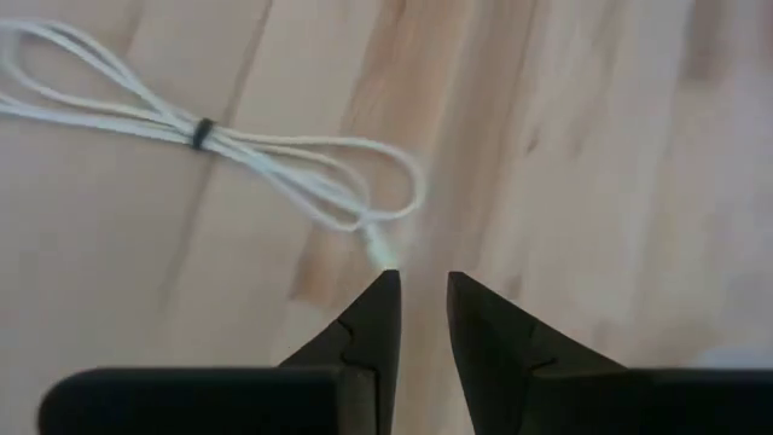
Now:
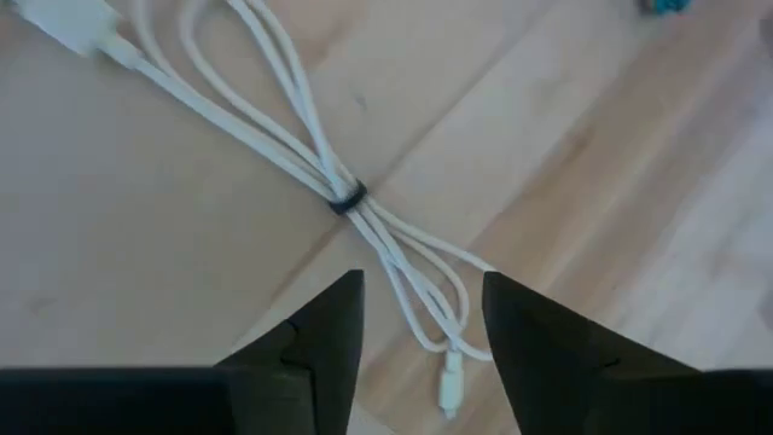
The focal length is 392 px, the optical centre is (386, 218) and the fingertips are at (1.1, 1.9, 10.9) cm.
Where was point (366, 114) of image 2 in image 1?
[186, 67]
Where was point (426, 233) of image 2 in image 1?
[292, 136]
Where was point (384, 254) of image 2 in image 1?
[258, 165]
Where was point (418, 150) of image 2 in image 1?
[250, 77]
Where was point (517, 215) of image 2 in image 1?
[371, 89]
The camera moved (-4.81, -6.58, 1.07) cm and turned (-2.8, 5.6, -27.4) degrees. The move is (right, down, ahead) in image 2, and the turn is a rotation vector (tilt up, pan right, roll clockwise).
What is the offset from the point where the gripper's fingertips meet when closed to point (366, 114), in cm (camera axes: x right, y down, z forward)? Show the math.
Same point in image 1: (186, 67)
Lens distortion: small
Without the rotation = (186, 67) rotated by (2.8, -5.6, 27.4) degrees = (236, -53)
Disparity in y = -53 - 114 = -167 px
Pixels from centre = -53 - 218 = -271 px
Depth = (focal length · move down - pixels from centre · move ahead) / disparity = (392 · (-6.58) - (-271) · 1.07) / (-167) = (-2579.36 - (-289.97)) / (-167) = -2289.39 / (-167) = 13.7 cm
Right of the camera = (x - centre x) · depth / focal length = (366 - 386) · 13.7 / 392 = -0.7 cm
Down from the camera = (y - centre y) · depth / focal length = (114 - 218) · 13.7 / 392 = -3.6 cm
From the fingertips = (right, down, depth) - fingertips = (-0.7, -3.6, 13.7) - (1.1, 1.9, 10.9) = (-1.8, -5.5, 2.8) cm
Between the fingers? no
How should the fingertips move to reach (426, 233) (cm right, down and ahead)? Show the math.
Same point in image 1: (292, 136)
Lens distortion: small
Without the rotation = (292, 136) rotated by (2.8, -5.6, 27.4) degrees = (306, 70)
Disparity in y = 70 - 233 = -163 px
Pixels from centre = 70 - 218 = -148 px
Depth = (focal length · move down - pixels from centre · move ahead) / disparity = (392 · (-6.58) - (-148) · 1.07) / (-163) = (-2579.36 - (-158.36)) / (-163) = -2421 / (-163) = 14.9 cm
Right of the camera = (x - centre x) · depth / focal length = (426 - 386) · 14.9 / 392 = 1.5 cm
Down from the camera = (y - centre y) · depth / focal length = (233 - 218) · 14.9 / 392 = 0.6 cm
From the fingertips = (right, down, depth) - fingertips = (1.5, 0.6, 14.9) - (1.1, 1.9, 10.9) = (0.4, -1.3, 4.0) cm
Between the fingers? no
